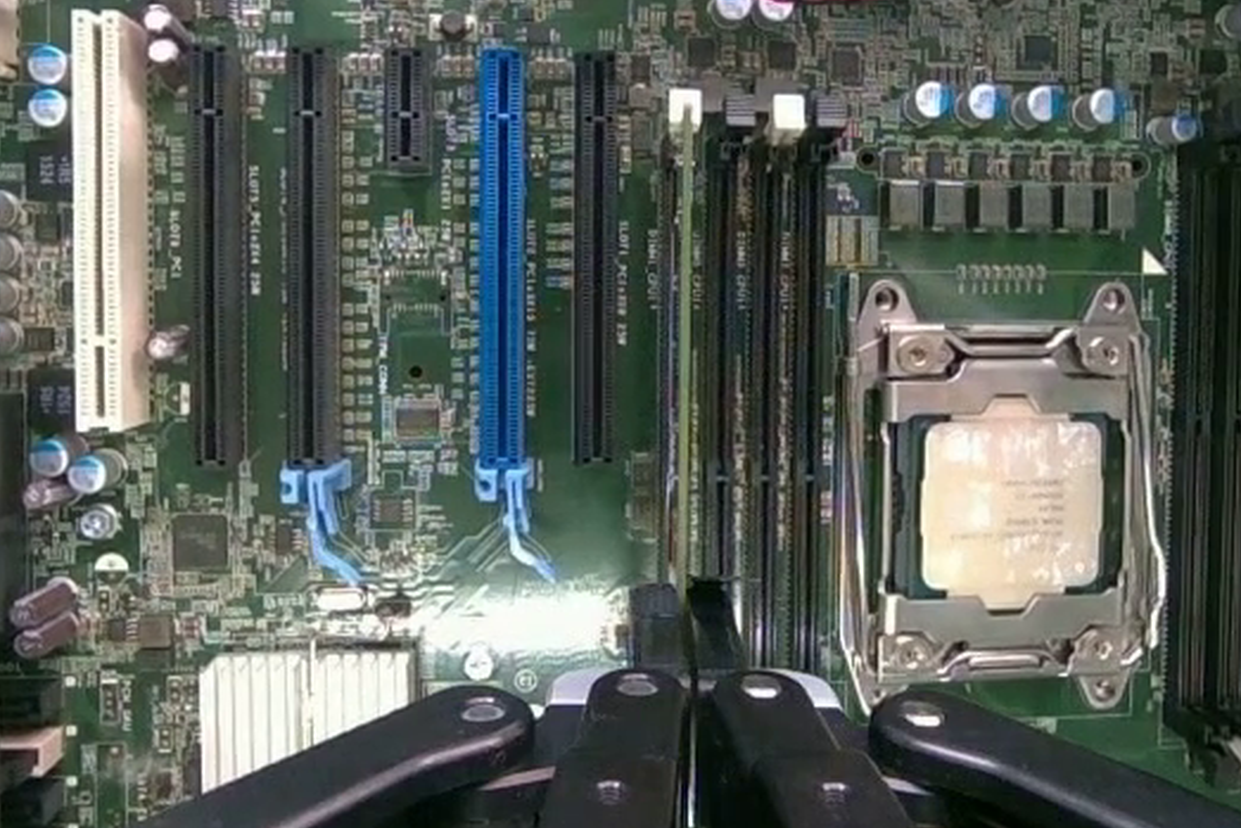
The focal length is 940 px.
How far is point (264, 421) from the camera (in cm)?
20.6
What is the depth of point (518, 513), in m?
0.20
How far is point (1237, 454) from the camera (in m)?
0.22
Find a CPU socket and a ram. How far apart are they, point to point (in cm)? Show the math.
CPU socket: pixel (1016, 499), depth ≈ 21.4 cm
Ram: pixel (684, 342), depth ≈ 21.1 cm
Gap in the image plane ≈ 8.5 cm
Depth gap = 21.4 − 21.1 = 0.3 cm
Total distance = √(gap in the image plane² + depth gap²) = √(8.5² + 0.3²) = 8.5 cm
